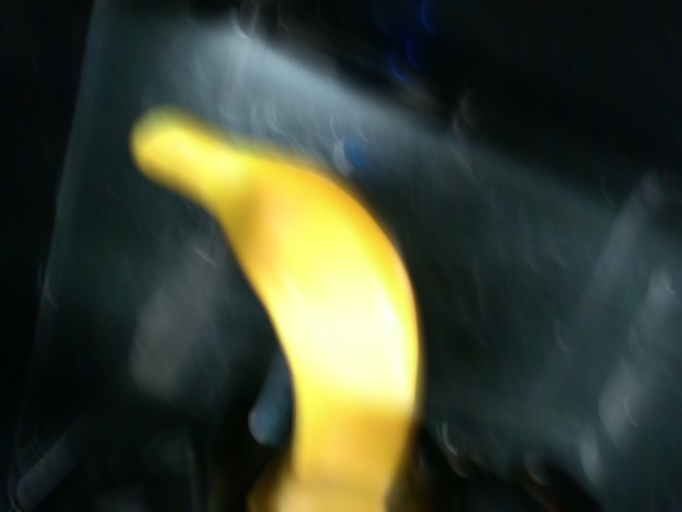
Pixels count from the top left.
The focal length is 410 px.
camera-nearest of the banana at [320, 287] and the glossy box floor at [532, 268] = The banana.
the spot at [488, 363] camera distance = 14.1 centimetres.
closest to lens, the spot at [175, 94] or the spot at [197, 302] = The spot at [175, 94].
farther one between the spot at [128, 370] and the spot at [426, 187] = The spot at [128, 370].
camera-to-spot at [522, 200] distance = 12.2 centimetres.
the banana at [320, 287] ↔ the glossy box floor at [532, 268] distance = 7.0 centimetres.
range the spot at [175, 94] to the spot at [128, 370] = 9.9 centimetres.
